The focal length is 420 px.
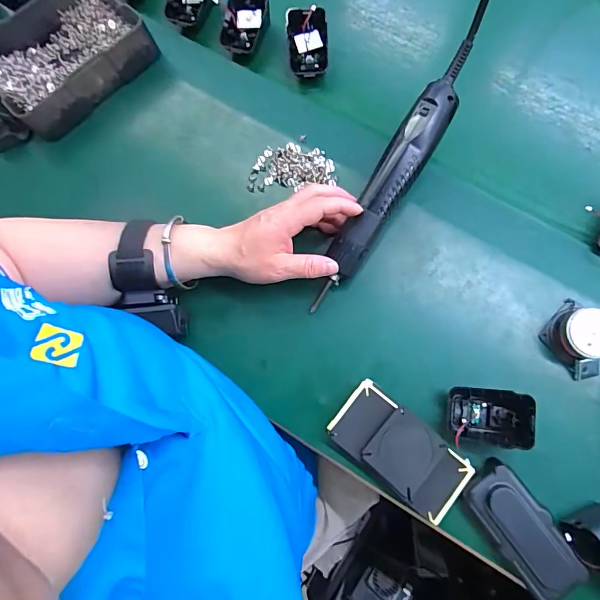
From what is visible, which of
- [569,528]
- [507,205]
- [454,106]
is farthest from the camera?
[507,205]

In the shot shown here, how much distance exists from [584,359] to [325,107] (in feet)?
1.206

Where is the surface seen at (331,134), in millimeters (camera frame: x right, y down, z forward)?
(37, -182, 447)

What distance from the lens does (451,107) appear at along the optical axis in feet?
1.183

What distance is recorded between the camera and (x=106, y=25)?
48.9 centimetres

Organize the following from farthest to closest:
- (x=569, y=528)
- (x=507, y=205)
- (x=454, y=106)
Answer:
1. (x=507, y=205)
2. (x=454, y=106)
3. (x=569, y=528)

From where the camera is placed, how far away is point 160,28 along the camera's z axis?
496 mm

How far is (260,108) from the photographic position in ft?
1.530

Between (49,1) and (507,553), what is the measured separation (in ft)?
2.337

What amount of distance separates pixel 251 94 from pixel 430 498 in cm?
44.9

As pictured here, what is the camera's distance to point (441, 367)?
382mm

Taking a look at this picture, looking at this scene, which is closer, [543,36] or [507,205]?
[507,205]

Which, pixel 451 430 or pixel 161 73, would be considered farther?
pixel 161 73

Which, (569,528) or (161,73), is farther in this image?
(161,73)

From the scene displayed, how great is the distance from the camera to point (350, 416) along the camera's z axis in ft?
1.204

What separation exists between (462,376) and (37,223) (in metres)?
0.398

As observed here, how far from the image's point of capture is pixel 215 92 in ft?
1.571

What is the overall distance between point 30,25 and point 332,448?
0.555 metres

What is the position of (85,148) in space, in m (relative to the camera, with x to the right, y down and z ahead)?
(-0.233, -0.170, 0.493)

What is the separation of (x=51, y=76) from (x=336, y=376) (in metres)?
0.437

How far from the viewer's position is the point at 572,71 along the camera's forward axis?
0.474 m

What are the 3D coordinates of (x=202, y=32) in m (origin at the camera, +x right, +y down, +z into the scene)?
(-0.108, -0.311, 0.489)

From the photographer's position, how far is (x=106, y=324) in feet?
0.981
